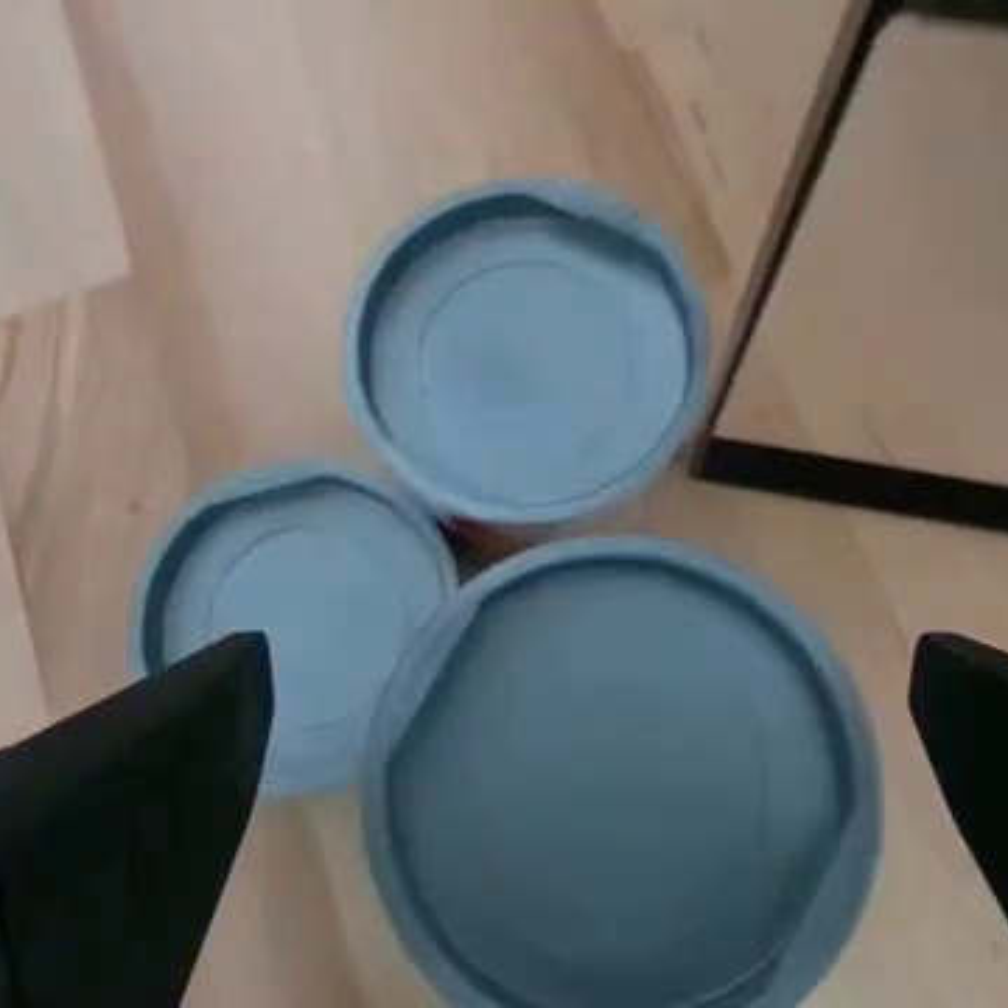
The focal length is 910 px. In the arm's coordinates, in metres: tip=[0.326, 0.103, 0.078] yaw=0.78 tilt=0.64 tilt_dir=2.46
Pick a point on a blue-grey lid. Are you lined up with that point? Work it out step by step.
Blue-grey lid: pixel (623, 779)
Going straight down, the gripper lands at: (607, 678)
Gap right in the picture: about 0.001 m
Gap up in the picture: about -0.013 m
Picture right, in the arm's axes = (cos(yaw), sin(yaw)) = (cos(0.78), sin(0.78)) = (0.711, 0.703)
Picture up, in the arm's axes = (-sin(yaw), cos(yaw)) = (-0.703, 0.711)
Move = gap right * picture right + gap up * picture up = 0.001 * (0.711, 0.703) + (-0.013) * (-0.703, 0.711) = (0.010, -0.009) m
Goal = tip + move = (0.326, 0.103) + (0.010, -0.009) = (0.336, 0.094) m
Length of the move = sqrt(0.010^2 + (-0.009)^2) = 0.013 m
Lined up (within 0.02 m)? 0.013 < 0.02, so yes
